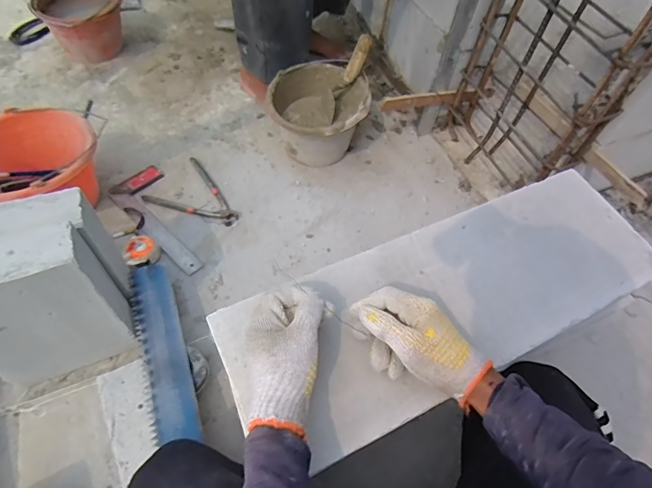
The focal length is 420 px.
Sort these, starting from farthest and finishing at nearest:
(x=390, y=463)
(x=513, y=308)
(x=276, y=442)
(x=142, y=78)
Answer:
(x=142, y=78) > (x=390, y=463) > (x=513, y=308) > (x=276, y=442)

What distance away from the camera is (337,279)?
1.724ft

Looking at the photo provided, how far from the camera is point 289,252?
902 millimetres

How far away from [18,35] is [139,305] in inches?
40.07

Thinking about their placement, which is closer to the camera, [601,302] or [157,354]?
[601,302]

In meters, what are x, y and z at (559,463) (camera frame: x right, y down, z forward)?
(0.197, 0.186, 0.355)

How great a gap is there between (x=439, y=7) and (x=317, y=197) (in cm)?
52.6

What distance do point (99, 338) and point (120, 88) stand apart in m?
0.736

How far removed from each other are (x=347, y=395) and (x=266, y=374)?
0.113 m

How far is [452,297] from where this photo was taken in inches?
20.51

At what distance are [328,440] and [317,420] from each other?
0.022 meters

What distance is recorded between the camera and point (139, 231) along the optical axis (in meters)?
0.893

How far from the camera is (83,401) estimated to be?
685mm

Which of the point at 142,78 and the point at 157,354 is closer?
the point at 157,354

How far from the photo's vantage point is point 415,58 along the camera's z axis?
3.691 feet

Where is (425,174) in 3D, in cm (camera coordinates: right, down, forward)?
(24.7, -17.3, 105.2)

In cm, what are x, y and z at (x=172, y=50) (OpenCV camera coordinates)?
(-45.7, -57.7, 125.6)

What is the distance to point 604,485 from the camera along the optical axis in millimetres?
336

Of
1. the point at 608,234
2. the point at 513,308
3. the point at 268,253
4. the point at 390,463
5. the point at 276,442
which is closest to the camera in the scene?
the point at 276,442

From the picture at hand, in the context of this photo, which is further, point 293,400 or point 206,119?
point 206,119

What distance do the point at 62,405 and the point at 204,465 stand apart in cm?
34.6

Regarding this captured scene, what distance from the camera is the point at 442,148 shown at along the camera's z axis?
1098 mm

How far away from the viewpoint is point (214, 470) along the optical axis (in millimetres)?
479
